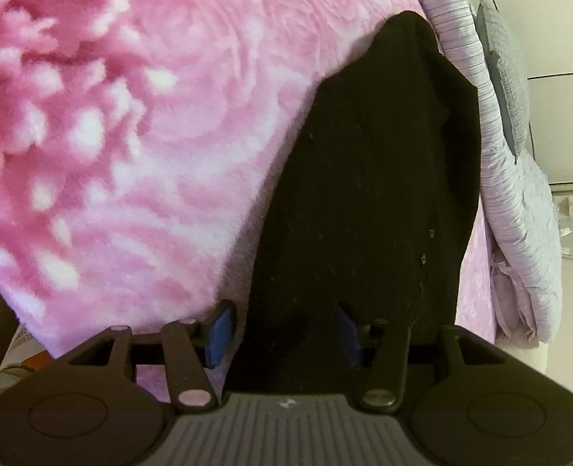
Which one is more distant from the lens: the spot at pixel (186, 102) or the spot at pixel (101, 45)?
=> the spot at pixel (186, 102)
Out of the spot at pixel (99, 150) and the spot at pixel (540, 122), which one is the farther away?
=> That would be the spot at pixel (540, 122).
how far behind the spot at pixel (199, 84), depth-wise, is the spot at pixel (466, 306)?
=> The spot at pixel (466, 306) is 475mm farther back.
Tell me the distance between the camera and the spot at pixel (303, 160).
=> 187mm.
